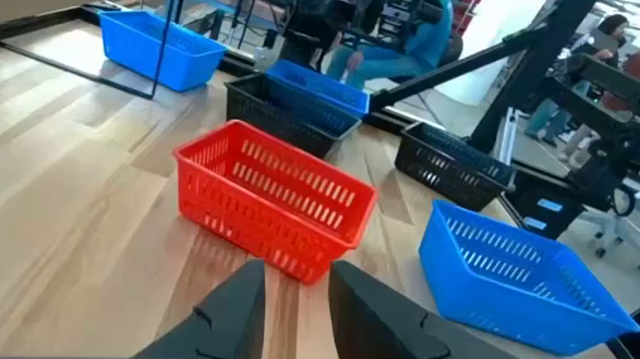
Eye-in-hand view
Does a leftward translation of the gripper move it toward the blue basket near (557, 306)? Answer: no
If we drive the gripper forward 23 inches, do the fingertips go past the point where they'd be even with the red basket near (290, 185)? Answer: yes
To get to the blue basket near (557, 306) in this view, which way must the red basket near (290, 185) slide, left or right? Answer: right
